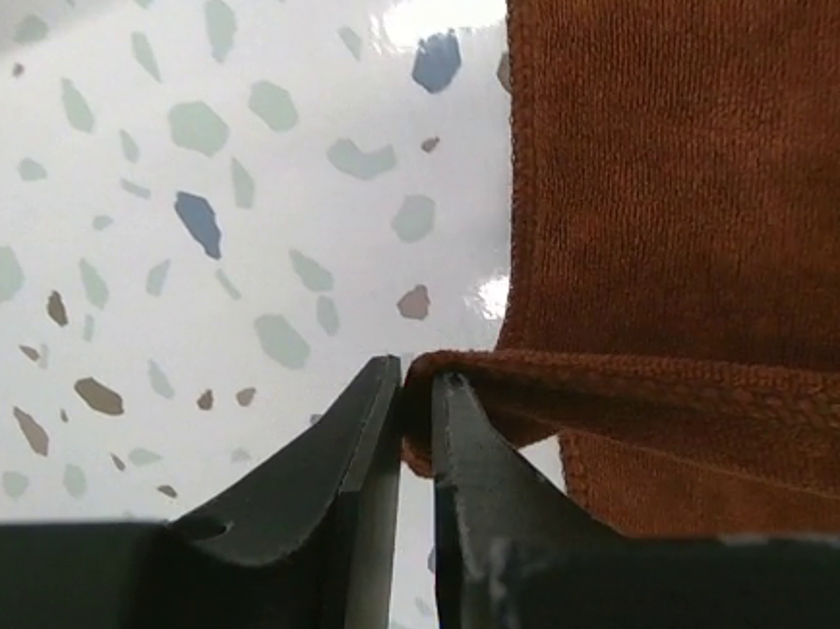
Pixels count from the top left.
From the hand's current position, the dark brown towel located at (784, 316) is to the right.
Projected onto the approach axis, the distance from the fingertips to the dark brown towel comes to 0.7 in.
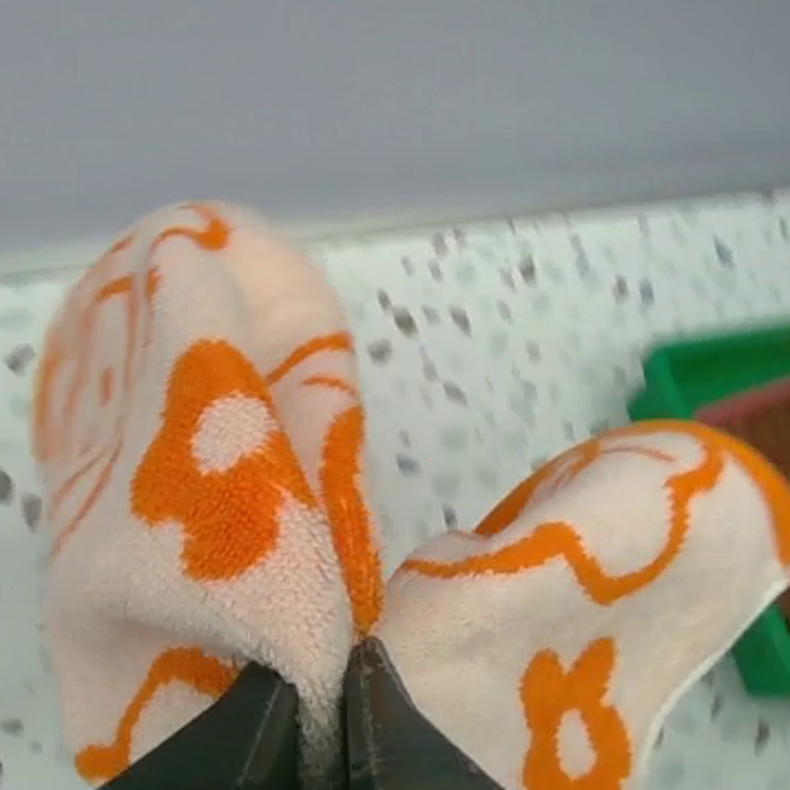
From the hand's current position, the towel located at (195, 408) is to the left.
Projected onto the approach axis, the distance from the fingertips to the towel located at (195, 408) comes to 1.0 in.
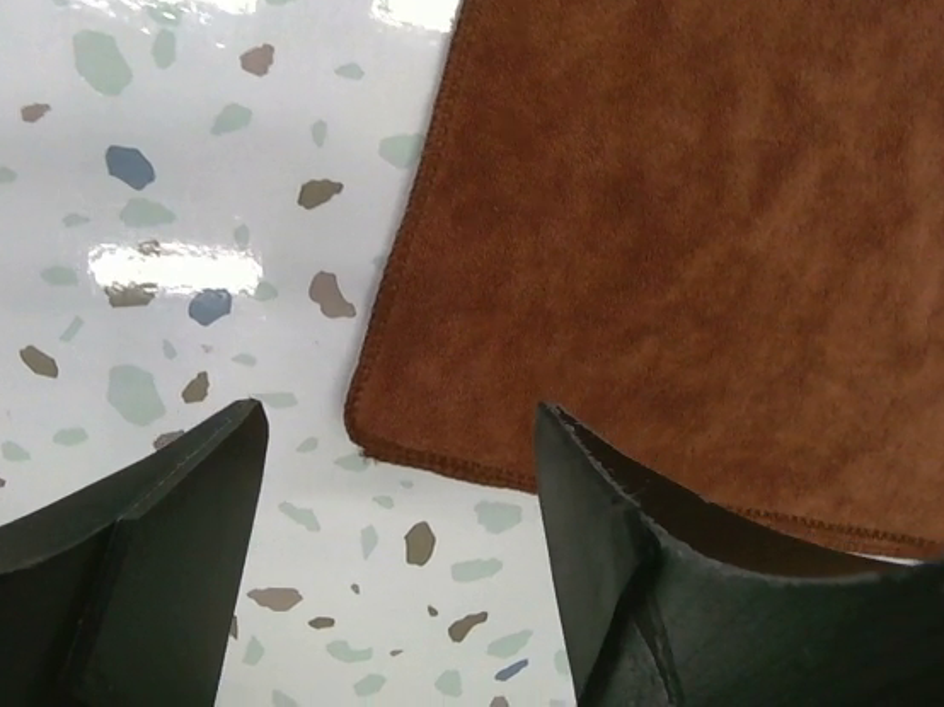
From the hand's current position, the dark brown towel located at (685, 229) is to the right.
Projected onto the approach axis, the distance from the fingertips to the dark brown towel comes to 3.6 in.
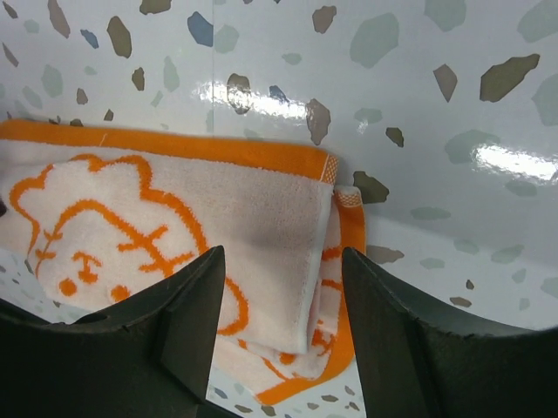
From the hand's current position, the towel located at (113, 208) is to the left.
Projected onto the approach axis, the distance from the fingertips to the towel located at (113, 208) comes to 1.3 in.
